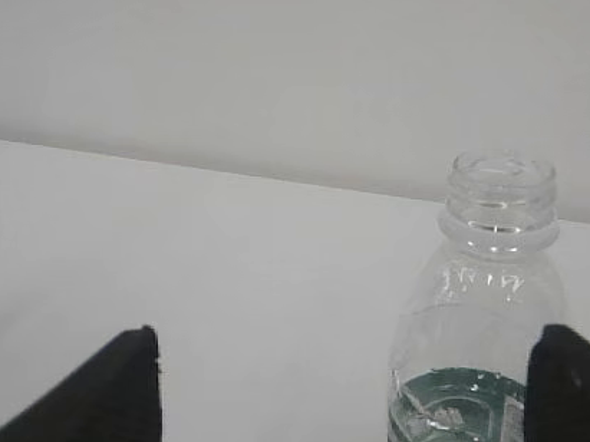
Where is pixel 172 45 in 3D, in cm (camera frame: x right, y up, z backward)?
(-9.5, 13.8, -56.0)

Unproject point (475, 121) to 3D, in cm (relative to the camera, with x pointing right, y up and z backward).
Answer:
(13.4, 7.4, -51.3)

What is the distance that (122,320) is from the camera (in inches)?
16.63

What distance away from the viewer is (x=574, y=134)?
0.495 meters

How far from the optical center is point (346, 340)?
0.399 meters

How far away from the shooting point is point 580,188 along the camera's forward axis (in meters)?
0.514

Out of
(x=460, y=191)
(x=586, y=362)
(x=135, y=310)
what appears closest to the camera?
(x=586, y=362)

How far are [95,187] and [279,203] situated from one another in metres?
0.151

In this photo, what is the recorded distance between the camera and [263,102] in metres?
0.561

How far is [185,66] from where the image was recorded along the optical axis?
0.566 m

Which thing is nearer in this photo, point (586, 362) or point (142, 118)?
point (586, 362)

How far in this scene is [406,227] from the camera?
20.01 inches

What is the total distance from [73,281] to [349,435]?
0.216 meters

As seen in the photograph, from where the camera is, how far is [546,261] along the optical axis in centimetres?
46.2

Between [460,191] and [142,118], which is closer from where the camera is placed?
[460,191]

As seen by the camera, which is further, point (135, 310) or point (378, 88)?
point (378, 88)

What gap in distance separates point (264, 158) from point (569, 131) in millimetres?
241

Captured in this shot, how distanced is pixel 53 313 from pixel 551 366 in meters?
0.377

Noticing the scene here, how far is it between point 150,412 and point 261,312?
1.040 feet

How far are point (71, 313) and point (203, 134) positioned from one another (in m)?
0.213

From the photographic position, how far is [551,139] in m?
0.503

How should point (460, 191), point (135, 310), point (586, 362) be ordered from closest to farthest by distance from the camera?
point (586, 362) → point (460, 191) → point (135, 310)

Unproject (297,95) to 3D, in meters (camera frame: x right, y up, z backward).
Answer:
(0.002, 0.098, -0.548)
